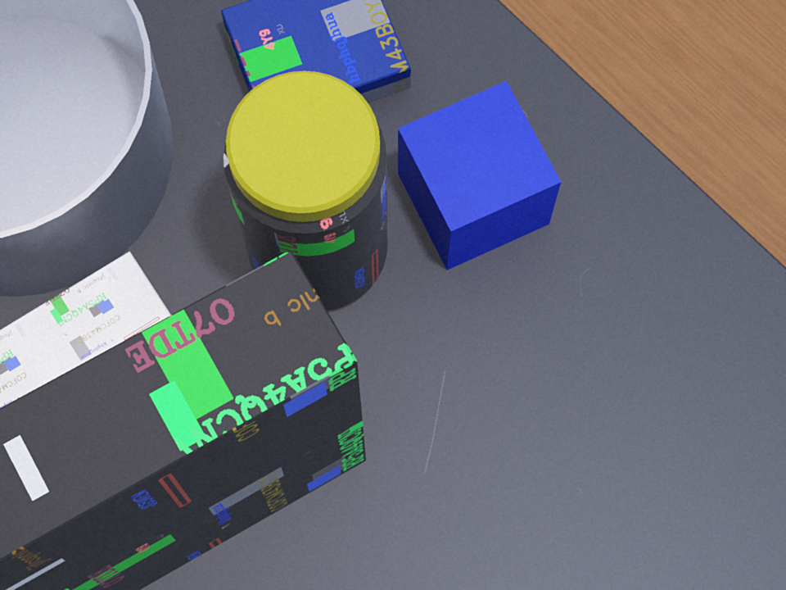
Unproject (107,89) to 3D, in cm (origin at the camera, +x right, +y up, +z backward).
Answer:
(-15.7, 11.3, -84.2)

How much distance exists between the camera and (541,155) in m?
0.768

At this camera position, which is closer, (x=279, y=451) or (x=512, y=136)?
(x=279, y=451)

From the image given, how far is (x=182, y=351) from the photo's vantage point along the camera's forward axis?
596 millimetres

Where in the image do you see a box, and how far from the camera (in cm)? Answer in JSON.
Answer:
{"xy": [318, 43], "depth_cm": 82.6}

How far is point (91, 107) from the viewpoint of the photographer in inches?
33.01

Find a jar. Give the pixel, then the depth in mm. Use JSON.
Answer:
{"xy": [311, 181], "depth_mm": 672}

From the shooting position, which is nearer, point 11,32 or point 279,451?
point 279,451

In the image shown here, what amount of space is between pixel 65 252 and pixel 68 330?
5.6cm

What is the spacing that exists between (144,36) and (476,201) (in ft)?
0.599

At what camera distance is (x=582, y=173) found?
0.831 metres

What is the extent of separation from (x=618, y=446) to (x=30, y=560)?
321mm

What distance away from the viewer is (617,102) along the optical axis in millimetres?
1688

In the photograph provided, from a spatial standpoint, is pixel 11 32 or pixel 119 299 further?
pixel 11 32

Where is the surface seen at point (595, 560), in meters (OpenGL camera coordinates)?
(0.102, -0.133, -0.768)

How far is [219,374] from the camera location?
594mm

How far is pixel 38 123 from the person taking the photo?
836 mm

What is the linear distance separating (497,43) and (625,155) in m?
0.096

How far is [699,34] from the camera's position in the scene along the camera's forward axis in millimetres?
1713
